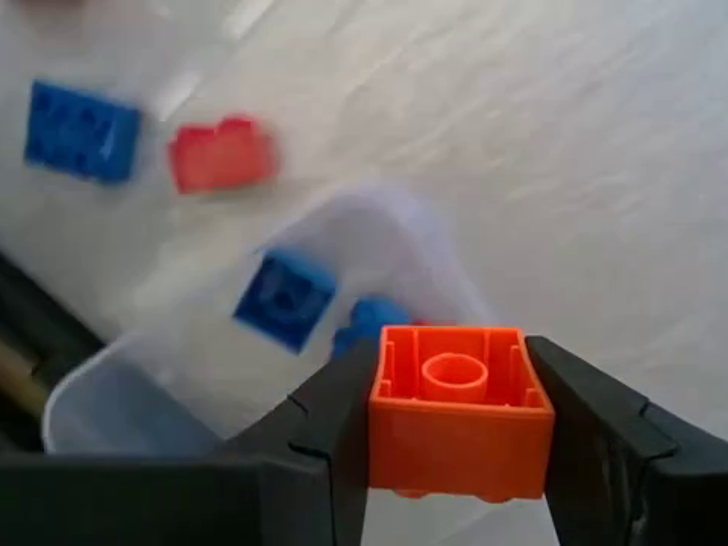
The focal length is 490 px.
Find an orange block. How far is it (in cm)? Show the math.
Position in the image: (455, 408)
Edges: (368, 411), (552, 417)
Apparent span = √((552 - 368)² + (417 - 411)²) = 184 px
Actual span ≈ 3.0 cm
Depth = focal length × actual span / apparent span = 490 × 3.0 / 184 = 8.0 cm
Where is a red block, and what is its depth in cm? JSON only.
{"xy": [222, 155], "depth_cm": 17.5}
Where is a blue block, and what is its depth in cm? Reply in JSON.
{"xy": [82, 129], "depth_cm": 18.0}
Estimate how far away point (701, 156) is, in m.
0.214
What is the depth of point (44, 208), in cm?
20.6
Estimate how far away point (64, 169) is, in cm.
18.2
